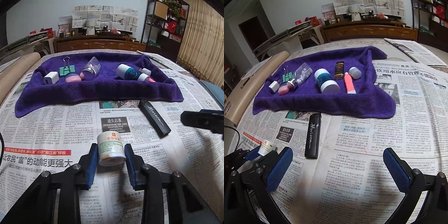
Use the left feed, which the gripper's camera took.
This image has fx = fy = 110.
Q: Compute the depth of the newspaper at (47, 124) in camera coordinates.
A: The depth is 15.0cm.
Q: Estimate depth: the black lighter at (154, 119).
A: That's 16.4cm.
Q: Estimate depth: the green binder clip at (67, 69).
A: It's roughly 24.1cm from the lens.
